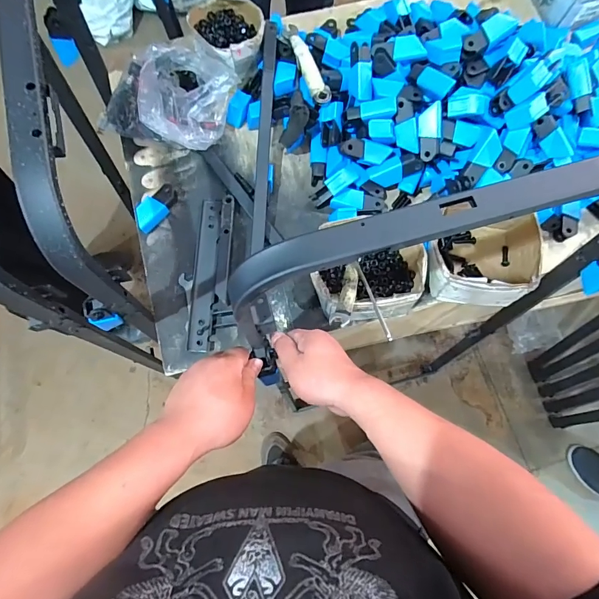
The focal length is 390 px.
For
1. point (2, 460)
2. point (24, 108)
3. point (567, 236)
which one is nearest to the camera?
point (24, 108)

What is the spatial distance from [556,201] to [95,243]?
4.651 ft

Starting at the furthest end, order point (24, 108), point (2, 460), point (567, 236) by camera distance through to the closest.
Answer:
point (2, 460) > point (567, 236) > point (24, 108)

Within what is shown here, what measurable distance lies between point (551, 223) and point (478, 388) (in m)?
0.83

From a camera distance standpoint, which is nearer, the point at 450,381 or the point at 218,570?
the point at 218,570

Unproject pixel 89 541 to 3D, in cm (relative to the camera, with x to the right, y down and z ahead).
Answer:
(-16.1, 18.6, 30.0)

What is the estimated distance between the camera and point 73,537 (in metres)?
0.30

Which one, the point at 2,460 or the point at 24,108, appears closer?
the point at 24,108

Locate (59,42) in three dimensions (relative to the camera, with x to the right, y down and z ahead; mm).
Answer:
(-400, -429, 650)

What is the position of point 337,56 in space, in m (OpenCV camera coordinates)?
(0.068, -0.429, 0.685)

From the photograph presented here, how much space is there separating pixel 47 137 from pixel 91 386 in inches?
46.02

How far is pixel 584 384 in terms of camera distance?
1188mm

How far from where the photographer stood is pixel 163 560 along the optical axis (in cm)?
28.0

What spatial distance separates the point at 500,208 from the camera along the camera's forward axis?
31.8cm

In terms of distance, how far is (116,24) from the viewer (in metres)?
1.76

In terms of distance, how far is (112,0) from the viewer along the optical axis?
1697 millimetres

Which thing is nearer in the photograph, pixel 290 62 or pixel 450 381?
pixel 290 62

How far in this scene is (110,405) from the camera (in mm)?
1329

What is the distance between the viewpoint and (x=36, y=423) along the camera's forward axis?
4.271 feet

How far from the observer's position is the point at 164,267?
2.095ft

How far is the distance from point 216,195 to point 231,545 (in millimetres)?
534

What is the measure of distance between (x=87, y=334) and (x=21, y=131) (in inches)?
11.88

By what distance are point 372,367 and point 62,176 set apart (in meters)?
1.25
